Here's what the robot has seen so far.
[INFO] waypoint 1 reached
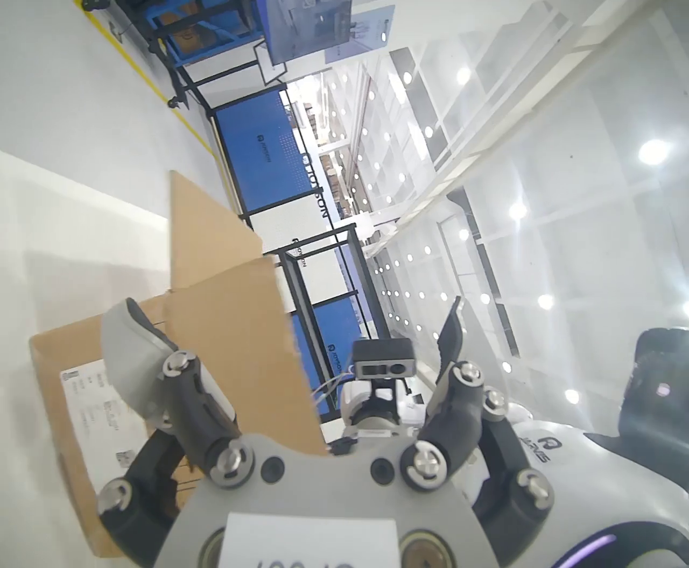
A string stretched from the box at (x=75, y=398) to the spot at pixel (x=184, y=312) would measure 123 millimetres.
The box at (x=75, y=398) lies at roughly 214 millimetres from the camera.
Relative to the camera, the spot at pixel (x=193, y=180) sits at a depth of 2229 millimetres.
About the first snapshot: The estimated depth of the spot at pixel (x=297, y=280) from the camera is 1393 millimetres.
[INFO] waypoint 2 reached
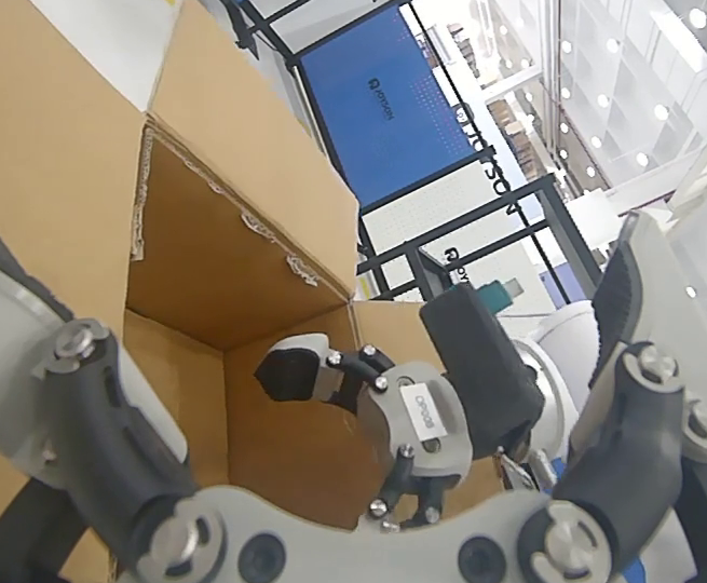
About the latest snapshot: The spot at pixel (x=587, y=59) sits 6066 millimetres from the camera.
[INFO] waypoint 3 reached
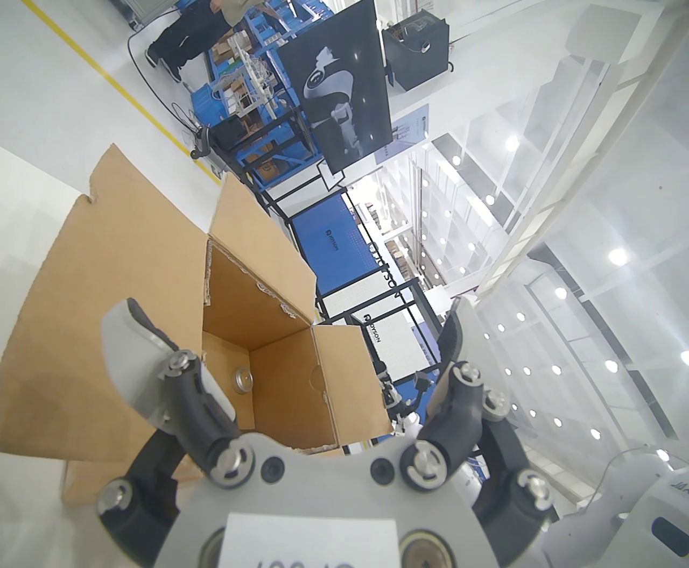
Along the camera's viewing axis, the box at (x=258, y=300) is 423 millimetres out.
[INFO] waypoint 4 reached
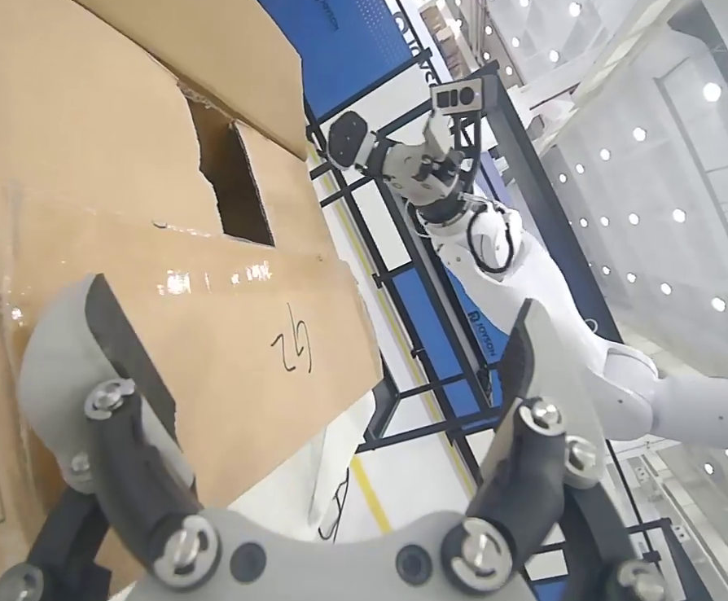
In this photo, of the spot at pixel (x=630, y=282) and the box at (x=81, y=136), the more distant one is the spot at pixel (x=630, y=282).
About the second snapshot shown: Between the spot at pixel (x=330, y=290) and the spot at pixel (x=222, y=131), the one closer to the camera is the spot at pixel (x=222, y=131).
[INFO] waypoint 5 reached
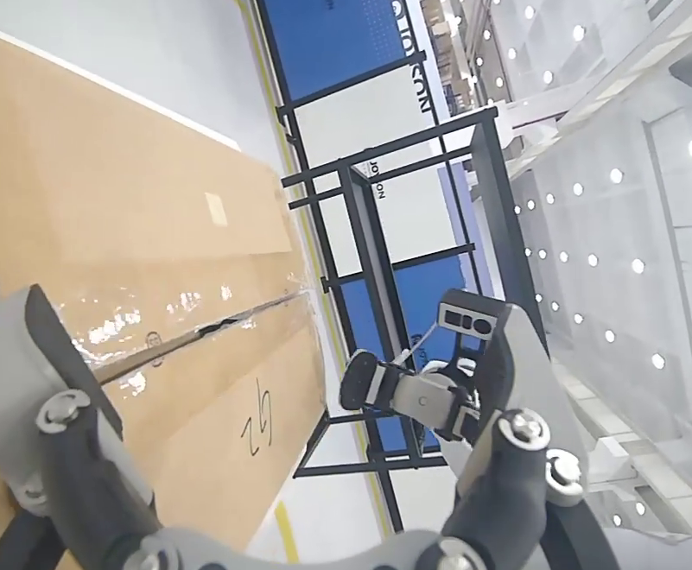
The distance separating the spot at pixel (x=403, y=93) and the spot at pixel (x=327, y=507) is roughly 2753 millimetres.
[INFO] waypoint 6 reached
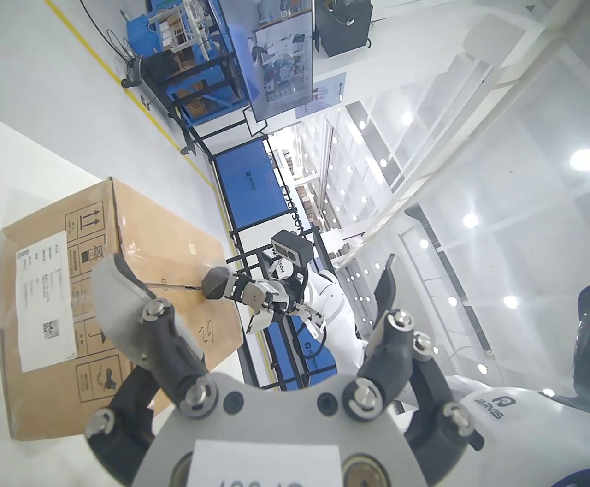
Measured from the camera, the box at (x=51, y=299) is 199 millimetres away.
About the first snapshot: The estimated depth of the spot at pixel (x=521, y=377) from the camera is 4374 millimetres.
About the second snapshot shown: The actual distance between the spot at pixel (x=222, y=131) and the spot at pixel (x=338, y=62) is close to 3600 millimetres.
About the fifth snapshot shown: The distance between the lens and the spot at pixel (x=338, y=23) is 2899 millimetres.
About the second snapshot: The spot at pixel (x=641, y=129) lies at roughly 6355 millimetres from the camera.
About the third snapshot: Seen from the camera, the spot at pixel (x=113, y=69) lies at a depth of 1572 millimetres.
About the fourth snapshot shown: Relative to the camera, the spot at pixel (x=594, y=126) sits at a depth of 6237 millimetres.
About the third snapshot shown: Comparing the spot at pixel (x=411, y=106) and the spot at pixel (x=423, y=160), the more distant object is the spot at pixel (x=423, y=160).
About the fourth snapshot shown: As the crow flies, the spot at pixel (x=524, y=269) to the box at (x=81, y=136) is 434 millimetres.
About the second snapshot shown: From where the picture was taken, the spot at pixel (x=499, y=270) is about 3166 millimetres away.
